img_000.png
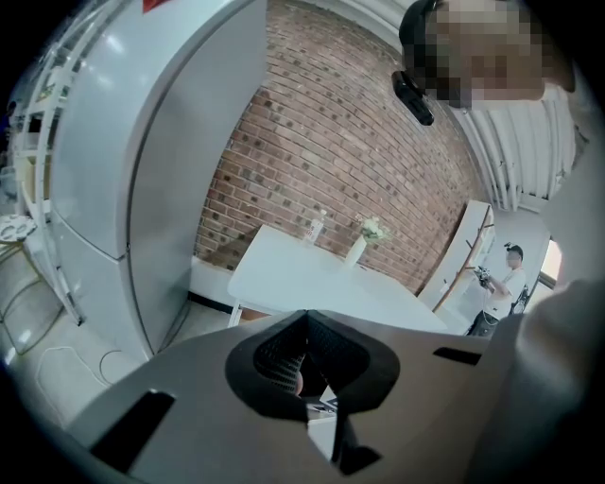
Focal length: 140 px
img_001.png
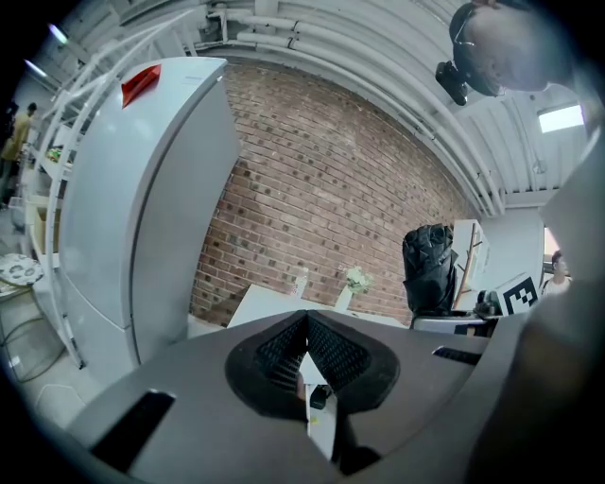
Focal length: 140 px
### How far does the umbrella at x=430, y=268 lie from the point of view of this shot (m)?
0.160 metres

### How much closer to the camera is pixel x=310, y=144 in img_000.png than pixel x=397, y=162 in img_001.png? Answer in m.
0.312 metres

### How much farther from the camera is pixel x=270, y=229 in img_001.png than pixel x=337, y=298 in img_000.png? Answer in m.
0.388 metres

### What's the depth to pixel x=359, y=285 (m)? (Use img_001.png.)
0.762 metres

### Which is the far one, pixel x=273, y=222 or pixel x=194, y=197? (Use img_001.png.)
pixel x=273, y=222

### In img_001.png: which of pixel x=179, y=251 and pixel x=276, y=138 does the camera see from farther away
pixel x=276, y=138

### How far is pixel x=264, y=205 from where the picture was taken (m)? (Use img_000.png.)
0.767 metres

